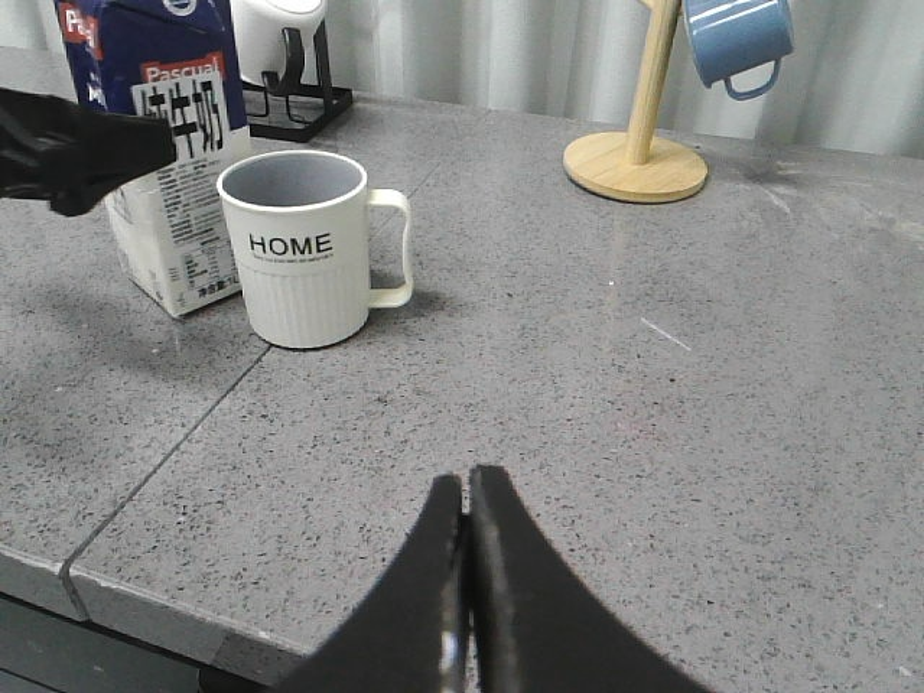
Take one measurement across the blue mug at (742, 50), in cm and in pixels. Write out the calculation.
Real size ~ 7.3 cm
Opposite edges: (692, 50), (791, 50)
Size in the image = 791 - 692 = 99 px
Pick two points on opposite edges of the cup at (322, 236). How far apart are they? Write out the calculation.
Real size ~ 11.6 cm
Opposite edges: (302, 150), (347, 337)
Size in the image = sqrt((347 - 302)**2 + (337 - 150)**2) = 192 px
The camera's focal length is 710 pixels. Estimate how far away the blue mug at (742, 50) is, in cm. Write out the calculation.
Depth = focal length * real size / size in the image = 710 * 7.3 / 99 = 52.4 cm
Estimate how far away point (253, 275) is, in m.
0.40
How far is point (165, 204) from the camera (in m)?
0.41
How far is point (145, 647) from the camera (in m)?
0.33
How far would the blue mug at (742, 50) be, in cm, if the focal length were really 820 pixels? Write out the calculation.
Depth = focal length * real size / size in the image = 820 * 7.3 / 99 = 60.5 cm
